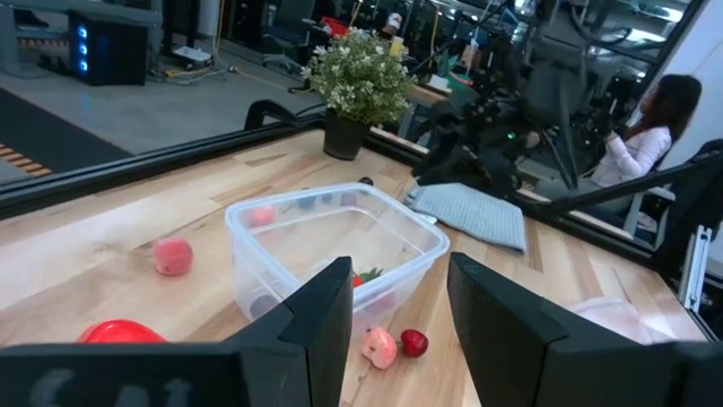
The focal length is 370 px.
Seen from the camera, point (682, 236) lies at a depth of 64.7 cm.
Point (286, 27) lies at a distance from point (373, 154) of about 496.0 cm.
Weighing point (151, 95) against point (373, 154) for camera distance, the nearer is point (373, 154).
Measured point to point, point (478, 365) and point (395, 325) are 26.3 cm apart.
